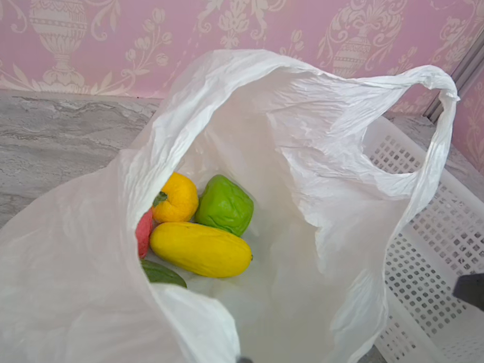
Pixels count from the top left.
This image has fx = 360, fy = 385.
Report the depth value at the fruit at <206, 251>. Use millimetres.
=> It's about 414 millimetres away.
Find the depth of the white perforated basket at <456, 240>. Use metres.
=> Maybe 0.528 metres.
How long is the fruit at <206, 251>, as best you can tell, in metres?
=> About 0.121 metres, I think.
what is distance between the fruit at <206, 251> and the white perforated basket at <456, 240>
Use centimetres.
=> I'd say 38.0 centimetres.
